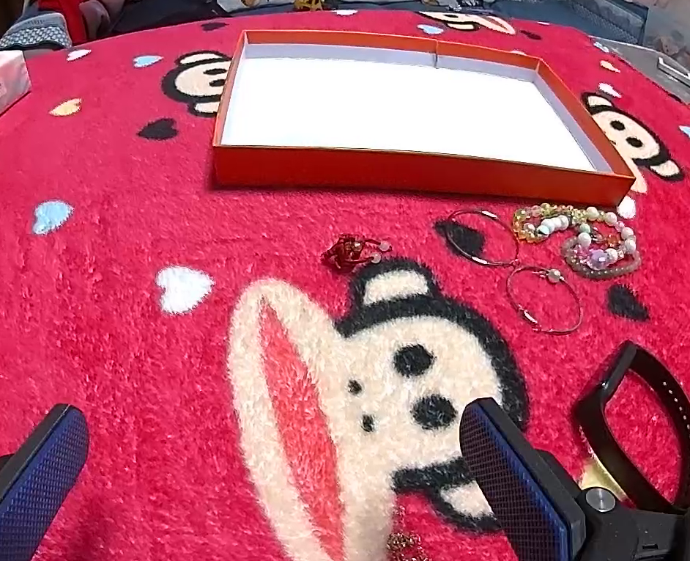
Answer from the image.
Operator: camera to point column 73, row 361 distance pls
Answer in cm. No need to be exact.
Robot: 19
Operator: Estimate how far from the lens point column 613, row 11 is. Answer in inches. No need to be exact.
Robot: 63
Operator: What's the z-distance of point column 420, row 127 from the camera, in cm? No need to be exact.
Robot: 33
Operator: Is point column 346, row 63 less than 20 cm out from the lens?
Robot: No.
